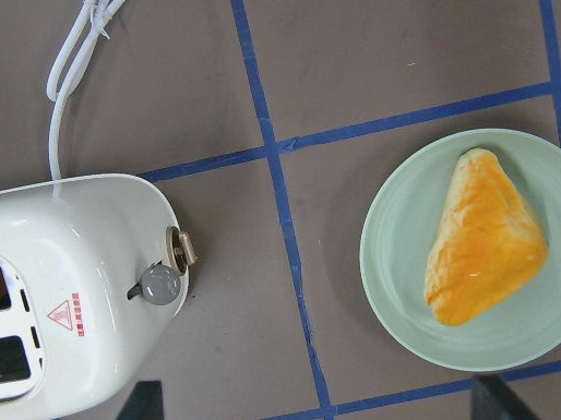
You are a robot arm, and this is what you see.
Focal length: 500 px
Prompt: In a straight line, how far is the toaster seen at (45, 260) from the fingertips in cm? Return JSON.
Response: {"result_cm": 18.0}

